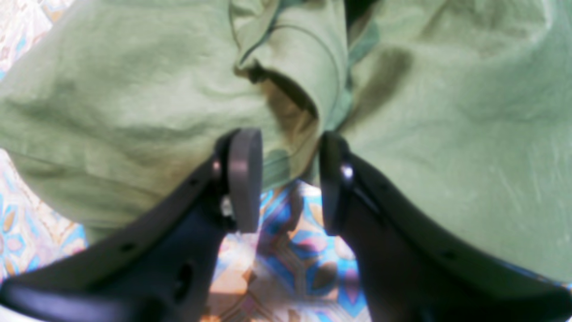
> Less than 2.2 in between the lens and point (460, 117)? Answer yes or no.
No.
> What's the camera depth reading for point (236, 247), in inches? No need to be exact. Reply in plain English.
Seen from the camera, point (236, 247) lies at a depth of 6 in.
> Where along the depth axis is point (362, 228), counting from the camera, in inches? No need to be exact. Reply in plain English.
The camera is separated from point (362, 228) by 3 in.
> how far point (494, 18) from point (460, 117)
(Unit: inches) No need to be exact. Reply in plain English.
From point (494, 18) to point (460, 117) it is 2 in.
